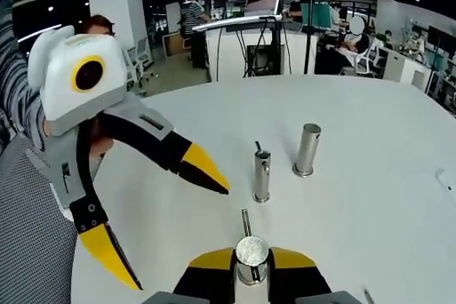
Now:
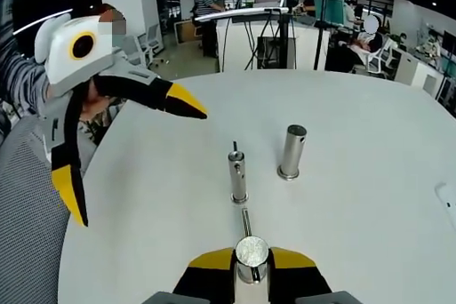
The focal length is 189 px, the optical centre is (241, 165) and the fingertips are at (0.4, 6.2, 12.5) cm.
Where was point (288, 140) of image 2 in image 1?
[304, 138]
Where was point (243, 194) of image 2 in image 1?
[265, 192]
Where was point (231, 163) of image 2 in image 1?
[259, 160]
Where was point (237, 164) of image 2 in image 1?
[265, 162]
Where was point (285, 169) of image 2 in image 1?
[301, 166]
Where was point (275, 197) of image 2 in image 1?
[291, 194]
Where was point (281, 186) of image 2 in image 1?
[297, 183]
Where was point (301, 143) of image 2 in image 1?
[317, 140]
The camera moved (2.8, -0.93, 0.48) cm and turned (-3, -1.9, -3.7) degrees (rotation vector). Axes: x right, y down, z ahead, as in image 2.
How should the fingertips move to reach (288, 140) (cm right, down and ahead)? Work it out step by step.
Match in image 1: (304, 138)
Lens distortion: small
Without the rotation = (304, 138) rotated by (3, 1.9, 3.7) degrees = (314, 132)
Disparity in x = 314 − 288 = 26 px
Pixels from centre = 314 − 241 = 73 px
Depth = (focal length × move right − pixels from centre × move ahead) / disparity = (189 × 2.8 − 73 × 0.48) / 26 = (529.2 − 35.04) / 26 = 494.16 / 26 = 19.0 cm
Right of the camera ≈ 4.9 cm
Down from the camera ≈ -2.6 cm
From the fingertips = (right, down, depth) − fingertips = (4.9, -2.6, 19.0) − (0.4, 6.2, 12.5) = (4.5, -8.8, 6.5) cm
If I closed now, would that point be between the fingertips? no
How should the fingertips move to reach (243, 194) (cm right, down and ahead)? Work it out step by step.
Match in image 1: (265, 192)
Lens distortion: small
Without the rotation = (265, 192) rotated by (3, 1.9, 3.7) degrees = (270, 184)
Disparity in x = 270 − 243 = 27 px
Pixels from centre = 270 − 241 = 29 px
Depth = (focal length × move right − pixels from centre × move ahead) / disparity = (189 × 2.8 − 29 × 0.48) / 27 = (529.2 − 13.92) / 27 = 515.28 / 27 = 19.1 cm
Right of the camera = (x − centre x) × depth / focal length = (243 − 241) × 19.1 / 189 = 0.2 cm
Down from the camera = (y − centre y) × depth / focal length = (194 − 165) × 19.1 / 189 = 2.9 cm
From the fingertips = (right, down, depth) − fingertips = (0.2, 2.9, 19.1) − (0.4, 6.2, 12.5) = (-0.2, -3.3, 6.6) cm
If I closed now, would that point be between the fingertips? no
